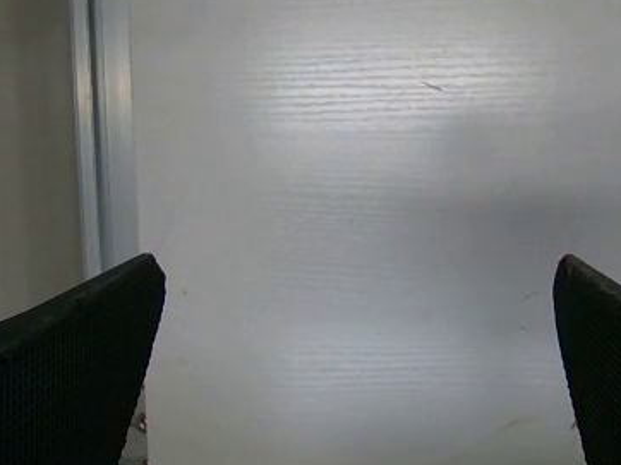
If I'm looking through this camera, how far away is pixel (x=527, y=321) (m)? 0.368
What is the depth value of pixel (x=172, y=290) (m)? 0.412
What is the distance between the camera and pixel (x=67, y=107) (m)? 0.416
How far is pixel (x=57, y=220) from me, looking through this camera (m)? 0.430
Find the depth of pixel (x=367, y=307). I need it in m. 0.387
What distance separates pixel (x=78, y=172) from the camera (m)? 0.419
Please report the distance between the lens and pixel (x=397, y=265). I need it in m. 0.379
